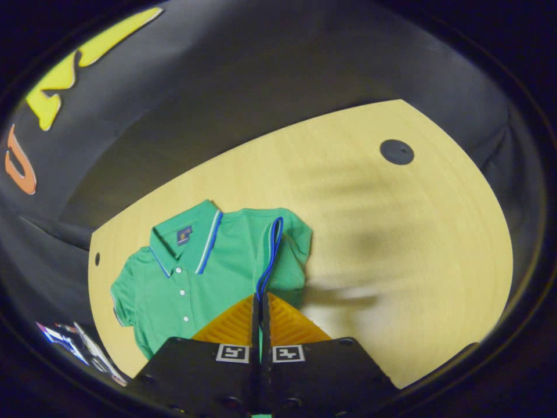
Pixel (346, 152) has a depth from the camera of 0.260m.
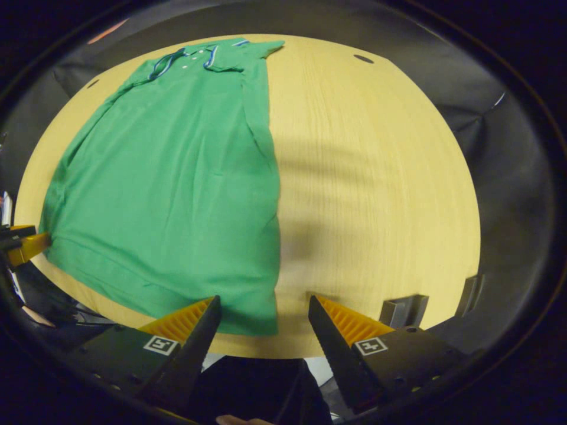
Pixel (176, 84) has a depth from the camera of 0.169m.
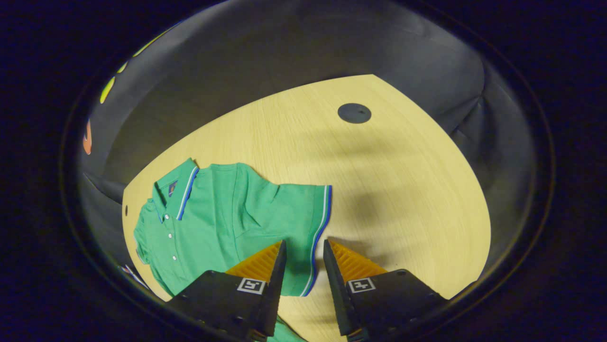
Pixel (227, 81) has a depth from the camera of 0.214m.
